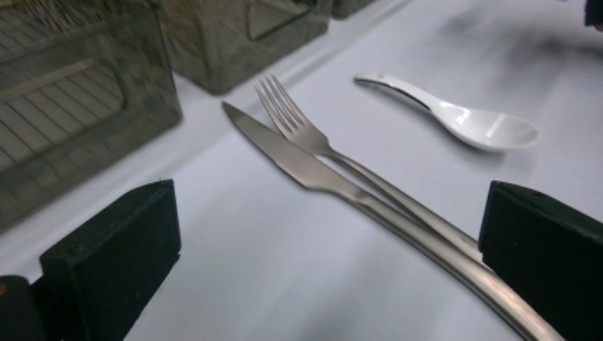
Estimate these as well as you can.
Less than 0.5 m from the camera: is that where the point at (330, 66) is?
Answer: yes
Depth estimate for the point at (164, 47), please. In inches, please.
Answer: 6.8 in
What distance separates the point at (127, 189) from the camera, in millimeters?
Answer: 176 mm
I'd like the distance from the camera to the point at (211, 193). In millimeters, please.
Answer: 178 mm
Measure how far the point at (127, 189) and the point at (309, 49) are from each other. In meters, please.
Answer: 0.197 m
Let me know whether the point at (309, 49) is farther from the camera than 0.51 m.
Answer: no
